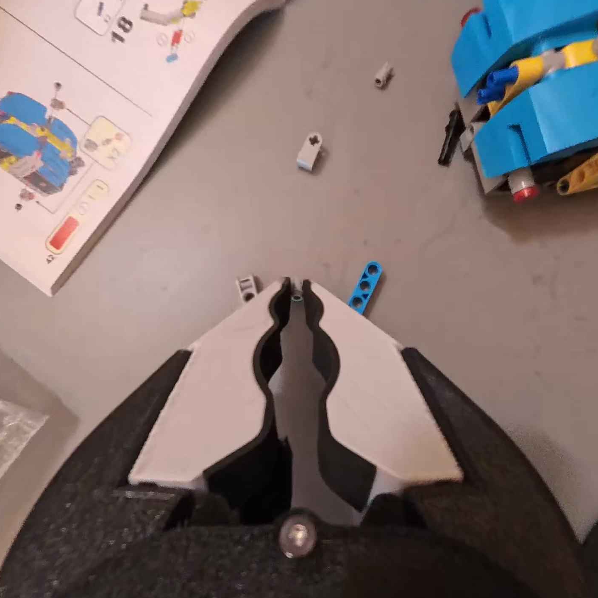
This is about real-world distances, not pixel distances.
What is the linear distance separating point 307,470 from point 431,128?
0.169m

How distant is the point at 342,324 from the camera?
0.105 meters

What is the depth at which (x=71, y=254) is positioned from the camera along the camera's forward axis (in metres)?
0.161

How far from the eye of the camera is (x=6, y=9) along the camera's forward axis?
0.169m

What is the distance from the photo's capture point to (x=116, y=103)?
0.164m

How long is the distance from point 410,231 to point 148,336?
130 mm

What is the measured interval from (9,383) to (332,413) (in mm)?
161

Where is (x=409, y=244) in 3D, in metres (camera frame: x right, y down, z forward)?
(0.052, -0.025, 0.160)

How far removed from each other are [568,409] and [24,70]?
0.965ft

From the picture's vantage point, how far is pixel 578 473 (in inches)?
5.57

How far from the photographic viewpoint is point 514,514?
0.056 metres

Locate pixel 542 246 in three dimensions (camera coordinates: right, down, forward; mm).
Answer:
(112, -24, 157)

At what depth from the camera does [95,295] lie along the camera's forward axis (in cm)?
16.1

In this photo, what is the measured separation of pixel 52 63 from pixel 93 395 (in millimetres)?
156

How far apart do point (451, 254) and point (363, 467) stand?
0.122m

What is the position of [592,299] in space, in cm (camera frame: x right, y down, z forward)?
(13.3, 0.1, 15.3)

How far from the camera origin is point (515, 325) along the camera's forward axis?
152 mm

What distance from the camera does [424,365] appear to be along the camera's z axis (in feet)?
0.291
